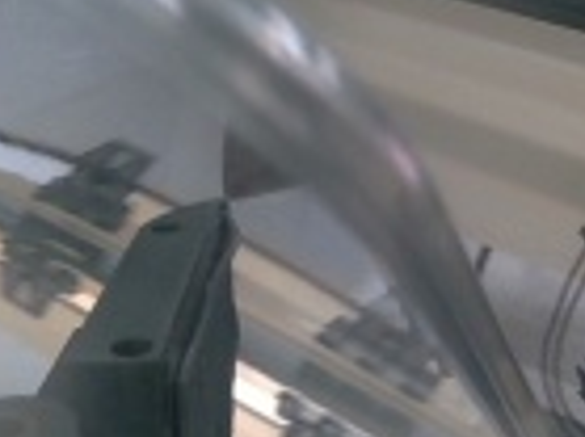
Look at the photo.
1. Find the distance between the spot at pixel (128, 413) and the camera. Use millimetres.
It's about 71 mm away.
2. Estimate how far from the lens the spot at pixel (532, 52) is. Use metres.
Approximately 1.332 m.
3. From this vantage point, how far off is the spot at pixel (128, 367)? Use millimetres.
Looks like 71 mm.
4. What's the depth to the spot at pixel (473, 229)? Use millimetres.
Roughly 1491 mm.
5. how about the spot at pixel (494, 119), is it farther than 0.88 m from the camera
Yes.
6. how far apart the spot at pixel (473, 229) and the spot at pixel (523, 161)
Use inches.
I'd say 6.1 in.
